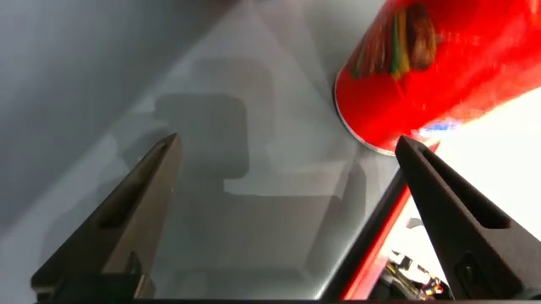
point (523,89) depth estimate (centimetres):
8.9
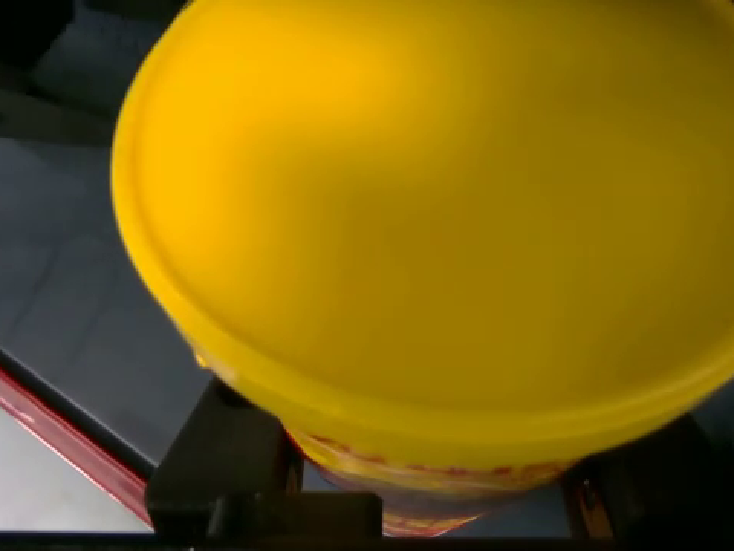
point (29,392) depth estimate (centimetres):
32.5
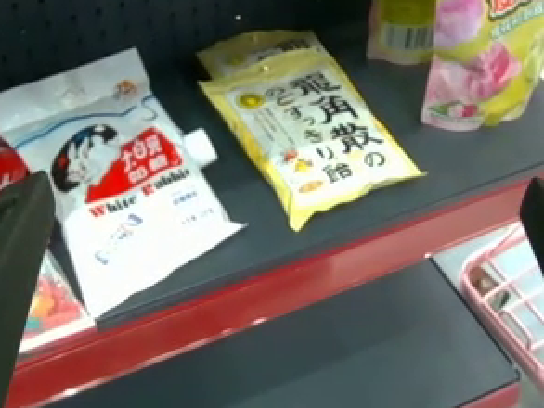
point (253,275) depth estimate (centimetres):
48.0
